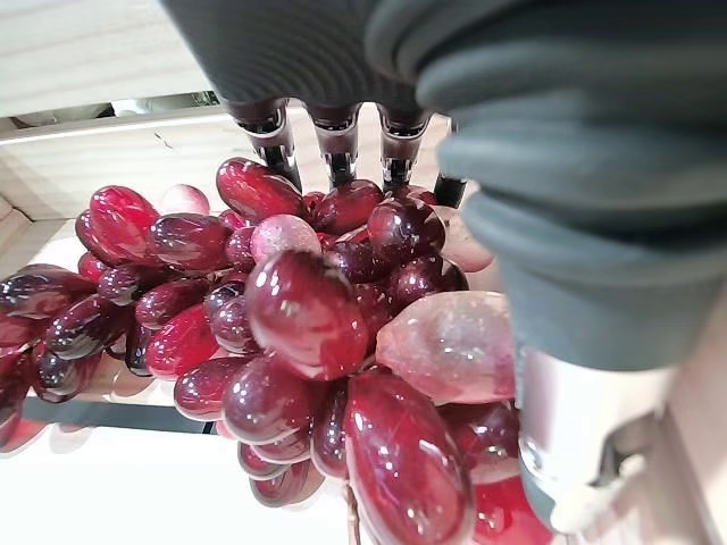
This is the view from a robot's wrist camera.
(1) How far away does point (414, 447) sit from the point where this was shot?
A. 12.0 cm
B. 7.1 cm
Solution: B
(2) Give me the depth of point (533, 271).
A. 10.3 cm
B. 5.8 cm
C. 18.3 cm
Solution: B
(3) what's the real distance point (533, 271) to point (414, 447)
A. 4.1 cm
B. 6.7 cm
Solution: A
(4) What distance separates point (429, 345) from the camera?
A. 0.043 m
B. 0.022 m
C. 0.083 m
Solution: C
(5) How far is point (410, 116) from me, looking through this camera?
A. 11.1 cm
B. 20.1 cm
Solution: A
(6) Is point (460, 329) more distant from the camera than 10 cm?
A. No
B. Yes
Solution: A
